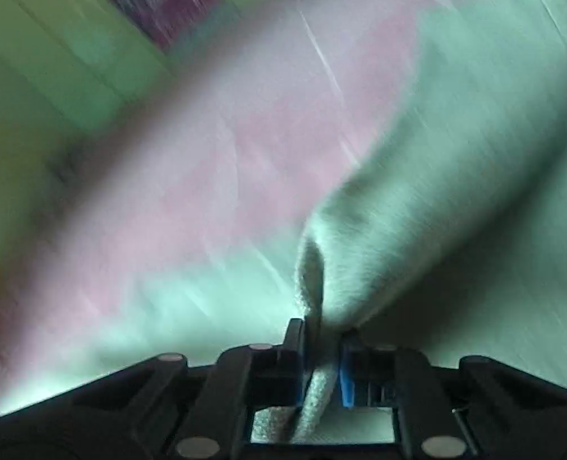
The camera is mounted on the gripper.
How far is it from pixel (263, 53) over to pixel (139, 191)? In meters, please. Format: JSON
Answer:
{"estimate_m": 0.32}
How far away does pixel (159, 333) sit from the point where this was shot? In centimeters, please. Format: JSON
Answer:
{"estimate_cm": 37}
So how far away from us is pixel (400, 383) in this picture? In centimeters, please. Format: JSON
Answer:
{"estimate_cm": 8}
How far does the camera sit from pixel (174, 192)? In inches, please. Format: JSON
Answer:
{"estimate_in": 22}
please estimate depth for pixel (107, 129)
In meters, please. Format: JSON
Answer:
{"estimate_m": 1.76}
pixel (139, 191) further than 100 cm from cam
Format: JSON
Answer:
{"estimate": false}
